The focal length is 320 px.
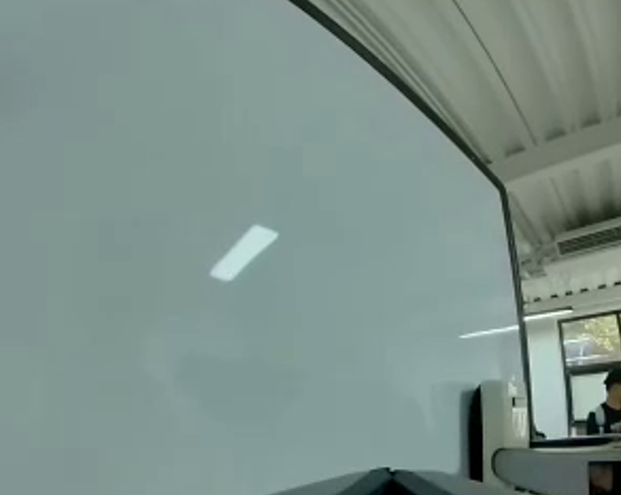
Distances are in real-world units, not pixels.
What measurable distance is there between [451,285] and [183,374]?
0.242 m

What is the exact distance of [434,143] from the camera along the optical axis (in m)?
0.359

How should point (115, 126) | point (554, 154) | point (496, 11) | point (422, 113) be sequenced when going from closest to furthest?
1. point (115, 126)
2. point (422, 113)
3. point (496, 11)
4. point (554, 154)

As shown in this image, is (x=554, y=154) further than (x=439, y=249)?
Yes

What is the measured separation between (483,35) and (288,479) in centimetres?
179.5

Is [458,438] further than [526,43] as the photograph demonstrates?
No

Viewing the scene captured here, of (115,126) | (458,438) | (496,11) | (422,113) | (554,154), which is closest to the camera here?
(115,126)

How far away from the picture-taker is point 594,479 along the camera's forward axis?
11.9 centimetres

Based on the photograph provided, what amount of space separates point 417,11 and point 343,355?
1630mm

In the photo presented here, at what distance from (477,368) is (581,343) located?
5.298m

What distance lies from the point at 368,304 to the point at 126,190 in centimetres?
15.7

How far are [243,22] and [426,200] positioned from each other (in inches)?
8.78

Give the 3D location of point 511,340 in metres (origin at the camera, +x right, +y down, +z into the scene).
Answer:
(0.242, 0.111, 0.328)

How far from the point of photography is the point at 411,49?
1.449 m

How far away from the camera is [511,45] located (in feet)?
4.155

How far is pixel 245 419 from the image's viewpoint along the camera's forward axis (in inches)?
5.70

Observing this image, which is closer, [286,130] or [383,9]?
[286,130]

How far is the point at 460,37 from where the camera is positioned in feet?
4.326

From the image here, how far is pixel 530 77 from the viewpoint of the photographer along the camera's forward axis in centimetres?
137.6

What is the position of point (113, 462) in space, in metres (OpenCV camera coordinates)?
(-0.084, 0.081, 0.109)

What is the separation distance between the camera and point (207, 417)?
0.446 feet

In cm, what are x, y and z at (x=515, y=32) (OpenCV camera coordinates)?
(88.3, -106.7, 120.5)

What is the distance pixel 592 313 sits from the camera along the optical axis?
11.873 ft
